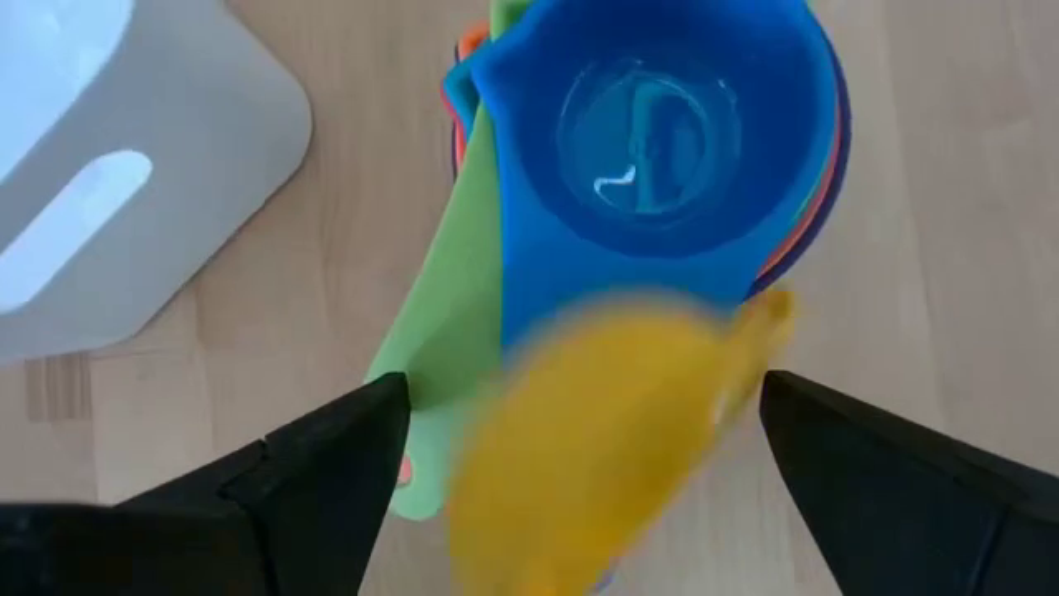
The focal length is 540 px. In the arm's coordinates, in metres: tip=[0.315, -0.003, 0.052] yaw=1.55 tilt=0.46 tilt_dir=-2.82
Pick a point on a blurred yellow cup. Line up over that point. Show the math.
Blurred yellow cup: pixel (596, 437)
Spot straight below the gripper: (583, 393)
Offset right in the image ~ 0.003 m
Offset up in the image ~ -0.005 m
Image right, in the arm's axes = (cos(yaw), sin(yaw)) = (cos(1.55), sin(1.55)) = (0.021, 1.000)
Image up, in the arm's axes = (-sin(yaw), cos(yaw)) = (-1.000, 0.021)
Move = offset right * image right + offset up * image up = 0.003 * (0.021, 1.000) + (-0.005) * (-1.000, 0.021) = (0.005, 0.003) m
Goal = tip + move = (0.315, -0.003) + (0.005, 0.003) = (0.320, 0.000) m
Length of the move = sqrt(0.005**2 + 0.003**2) = 0.006 m
Lined up to begin with (within 0.02 m)? 0.006 < 0.02, so yes
